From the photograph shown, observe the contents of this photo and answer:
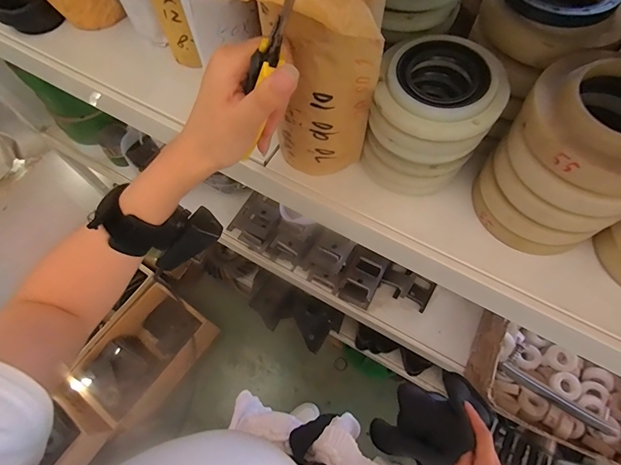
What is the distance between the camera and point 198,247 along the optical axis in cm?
34.8

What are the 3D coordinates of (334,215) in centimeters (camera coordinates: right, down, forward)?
(3.0, -2.1, 46.0)

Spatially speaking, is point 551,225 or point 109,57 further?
point 109,57

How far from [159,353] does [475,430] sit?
1.141 metres

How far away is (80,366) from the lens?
115.7cm

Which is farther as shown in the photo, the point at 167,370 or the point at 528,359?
the point at 167,370

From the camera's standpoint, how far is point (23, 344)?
0.262 metres

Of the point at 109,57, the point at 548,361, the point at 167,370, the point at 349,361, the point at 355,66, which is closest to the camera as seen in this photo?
the point at 355,66

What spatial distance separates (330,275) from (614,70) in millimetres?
480

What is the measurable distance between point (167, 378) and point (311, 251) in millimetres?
797

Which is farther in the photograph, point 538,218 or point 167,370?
point 167,370

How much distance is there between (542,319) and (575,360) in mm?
244

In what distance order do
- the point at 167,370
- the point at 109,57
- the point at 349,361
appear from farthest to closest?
the point at 349,361
the point at 167,370
the point at 109,57

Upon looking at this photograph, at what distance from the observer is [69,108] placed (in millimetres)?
760

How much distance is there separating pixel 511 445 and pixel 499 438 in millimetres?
32

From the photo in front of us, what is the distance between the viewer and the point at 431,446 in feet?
1.421

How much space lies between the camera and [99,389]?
44.73 inches

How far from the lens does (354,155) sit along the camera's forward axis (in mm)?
374

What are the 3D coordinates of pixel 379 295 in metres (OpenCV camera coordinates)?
(0.129, 0.118, 0.688)

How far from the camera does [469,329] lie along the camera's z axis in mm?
655

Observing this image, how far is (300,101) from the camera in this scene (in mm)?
296

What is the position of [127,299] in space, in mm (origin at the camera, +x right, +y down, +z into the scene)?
(-595, 220, 1205)

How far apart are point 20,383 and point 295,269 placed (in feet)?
1.733
